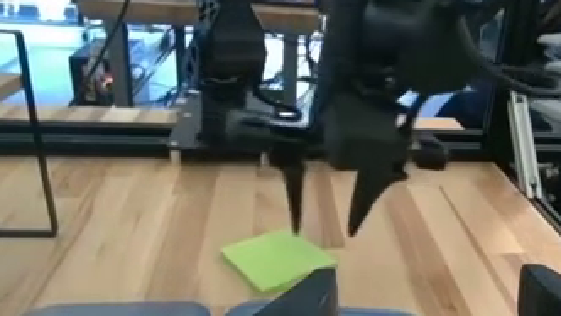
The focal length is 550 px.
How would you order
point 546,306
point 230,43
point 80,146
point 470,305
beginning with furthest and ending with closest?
point 80,146, point 230,43, point 470,305, point 546,306

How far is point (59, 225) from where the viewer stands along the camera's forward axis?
54.8cm

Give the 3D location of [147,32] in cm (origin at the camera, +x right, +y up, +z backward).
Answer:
(-47.2, 45.5, -216.2)

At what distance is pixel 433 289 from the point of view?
0.449 metres

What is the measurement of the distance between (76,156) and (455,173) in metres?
0.461

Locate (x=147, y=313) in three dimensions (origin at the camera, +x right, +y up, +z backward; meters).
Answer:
(-0.092, -0.111, -0.402)

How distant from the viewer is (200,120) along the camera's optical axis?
0.753 meters

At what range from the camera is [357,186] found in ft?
1.528

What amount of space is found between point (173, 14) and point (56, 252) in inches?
56.07

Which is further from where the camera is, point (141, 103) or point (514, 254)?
point (141, 103)

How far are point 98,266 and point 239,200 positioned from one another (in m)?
0.165

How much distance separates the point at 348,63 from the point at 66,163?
41.0 cm

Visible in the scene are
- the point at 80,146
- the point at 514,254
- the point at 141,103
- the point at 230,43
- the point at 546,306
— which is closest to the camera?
the point at 546,306

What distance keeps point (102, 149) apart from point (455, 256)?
43.7cm

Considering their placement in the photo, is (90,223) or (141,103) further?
(141,103)

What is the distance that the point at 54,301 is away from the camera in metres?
0.439

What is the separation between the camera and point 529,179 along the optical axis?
63.0cm

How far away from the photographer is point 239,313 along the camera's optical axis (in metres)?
0.377

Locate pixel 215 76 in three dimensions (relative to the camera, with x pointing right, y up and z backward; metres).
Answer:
(-0.071, 0.093, -0.666)

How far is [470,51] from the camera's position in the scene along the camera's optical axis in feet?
1.172

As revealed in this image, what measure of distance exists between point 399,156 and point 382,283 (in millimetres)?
129

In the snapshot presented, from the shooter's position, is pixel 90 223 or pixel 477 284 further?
pixel 90 223

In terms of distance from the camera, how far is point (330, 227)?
0.549 metres
